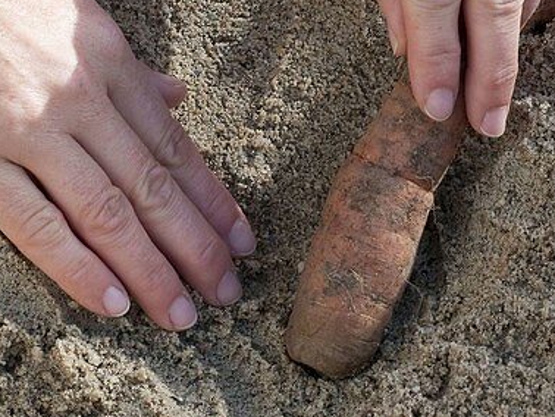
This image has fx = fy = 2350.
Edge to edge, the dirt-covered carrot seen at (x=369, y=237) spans 3 centimetres.
